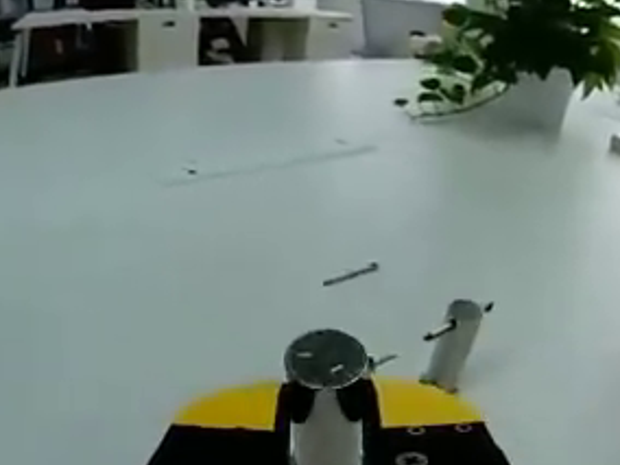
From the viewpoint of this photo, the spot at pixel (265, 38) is 3606 mm away.
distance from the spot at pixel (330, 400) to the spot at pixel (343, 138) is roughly 572 mm
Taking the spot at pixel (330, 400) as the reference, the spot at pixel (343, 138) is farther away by 544 mm.
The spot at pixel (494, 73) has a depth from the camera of 734 mm.
